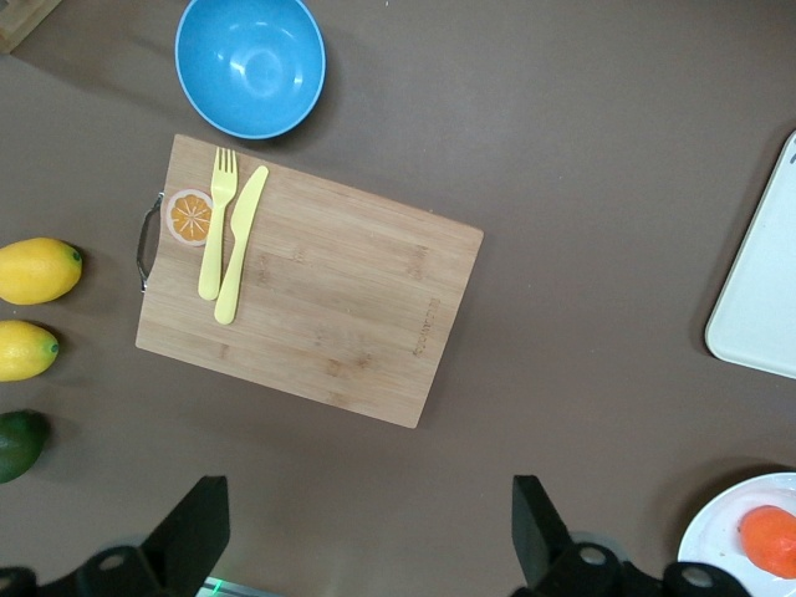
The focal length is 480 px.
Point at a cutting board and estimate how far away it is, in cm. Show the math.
Position in the image: (352, 286)
Edges: (159, 240), (449, 332)
Span in pixels = sqrt((449 - 159)**2 + (332 - 240)**2) = 304 px
Actual span ~ 32.4 cm
Distance = focal length * actual span / span in pixels = 480 * 32.4 / 304 = 51.2 cm
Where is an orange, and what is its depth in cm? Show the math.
Position in the image: (189, 208)
Edges: (183, 241), (192, 189)
Span in pixels = sqrt((192 - 183)**2 + (241 - 189)**2) = 53 px
Actual span ~ 5.6 cm
Distance = focal length * actual span / span in pixels = 480 * 5.6 / 53 = 50.7 cm
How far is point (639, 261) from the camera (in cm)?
52.3
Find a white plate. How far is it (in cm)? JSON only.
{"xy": [712, 540], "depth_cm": 59.6}
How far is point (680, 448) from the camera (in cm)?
57.6
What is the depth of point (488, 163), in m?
0.500
